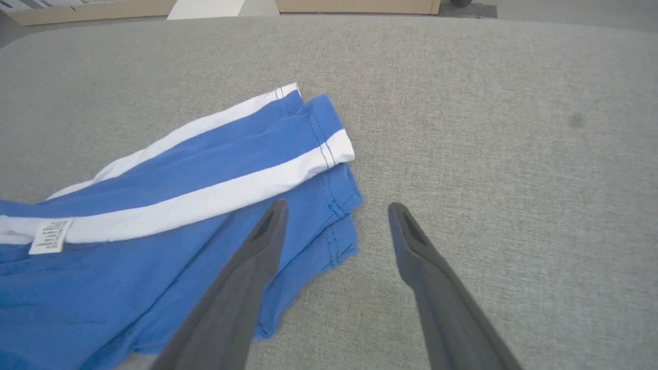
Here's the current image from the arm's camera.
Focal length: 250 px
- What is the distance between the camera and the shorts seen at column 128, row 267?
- around 6 in
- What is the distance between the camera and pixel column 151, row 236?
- around 7 in
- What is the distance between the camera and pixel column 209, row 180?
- around 7 in
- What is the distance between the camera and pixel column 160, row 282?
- around 6 in
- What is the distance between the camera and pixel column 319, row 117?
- around 7 in
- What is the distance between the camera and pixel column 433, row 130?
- around 8 in
